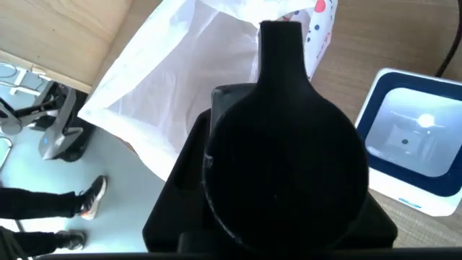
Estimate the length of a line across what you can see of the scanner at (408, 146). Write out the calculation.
Actual size ~ 11.7 cm
Opposite edges: (408, 72), (408, 206)
Size in pixels = 206 - 72 = 134 px
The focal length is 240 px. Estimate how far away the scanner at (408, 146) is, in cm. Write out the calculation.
Distance = focal length * actual size / size in pixels = 240 * 11.7 / 134 = 21.0 cm
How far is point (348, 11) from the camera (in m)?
0.323
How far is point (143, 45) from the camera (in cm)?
26.6
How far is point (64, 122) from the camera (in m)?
1.563
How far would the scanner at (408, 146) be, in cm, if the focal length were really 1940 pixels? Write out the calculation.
Distance = focal length * actual size / size in pixels = 1940 * 11.7 / 134 = 169.4 cm
